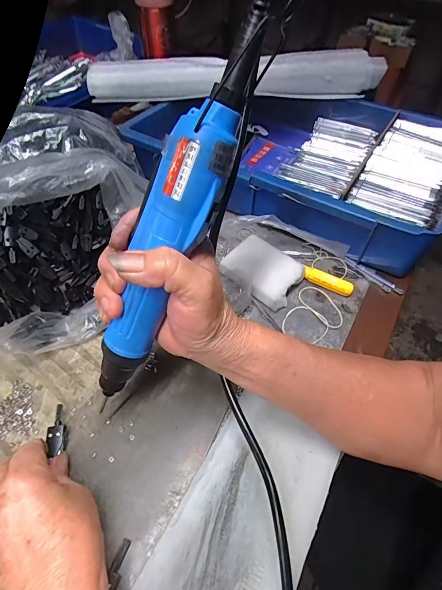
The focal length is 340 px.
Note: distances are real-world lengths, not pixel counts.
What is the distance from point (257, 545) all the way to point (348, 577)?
7.49 inches

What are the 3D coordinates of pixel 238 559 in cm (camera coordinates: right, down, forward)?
(1.2, 18.0, 23.3)

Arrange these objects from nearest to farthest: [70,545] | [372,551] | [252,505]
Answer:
[70,545], [252,505], [372,551]

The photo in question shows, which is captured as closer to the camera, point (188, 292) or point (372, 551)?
point (188, 292)

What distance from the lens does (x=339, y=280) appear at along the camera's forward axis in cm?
38.1

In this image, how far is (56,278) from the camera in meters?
0.378

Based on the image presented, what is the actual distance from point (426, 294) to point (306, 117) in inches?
33.05

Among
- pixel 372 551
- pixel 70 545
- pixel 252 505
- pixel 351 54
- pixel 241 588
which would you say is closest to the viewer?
pixel 70 545

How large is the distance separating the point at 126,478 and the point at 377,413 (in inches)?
7.82

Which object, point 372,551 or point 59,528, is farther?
point 372,551

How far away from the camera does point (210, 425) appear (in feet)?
0.980

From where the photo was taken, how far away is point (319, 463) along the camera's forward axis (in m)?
0.273

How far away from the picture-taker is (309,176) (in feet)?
1.672

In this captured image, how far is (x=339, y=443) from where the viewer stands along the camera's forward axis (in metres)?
0.267

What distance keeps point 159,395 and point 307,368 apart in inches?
5.58

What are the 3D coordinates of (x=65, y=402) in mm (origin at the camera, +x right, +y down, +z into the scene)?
(-140, 96, 309)

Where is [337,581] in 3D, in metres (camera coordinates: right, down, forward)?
(0.118, 0.291, 0.349)

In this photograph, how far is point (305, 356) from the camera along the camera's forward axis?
24.9 centimetres

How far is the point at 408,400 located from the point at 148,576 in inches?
8.50

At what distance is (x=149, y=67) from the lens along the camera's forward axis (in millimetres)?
478

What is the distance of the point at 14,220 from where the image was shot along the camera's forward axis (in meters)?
0.371

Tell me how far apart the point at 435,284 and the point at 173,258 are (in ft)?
4.038

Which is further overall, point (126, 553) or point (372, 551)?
point (372, 551)
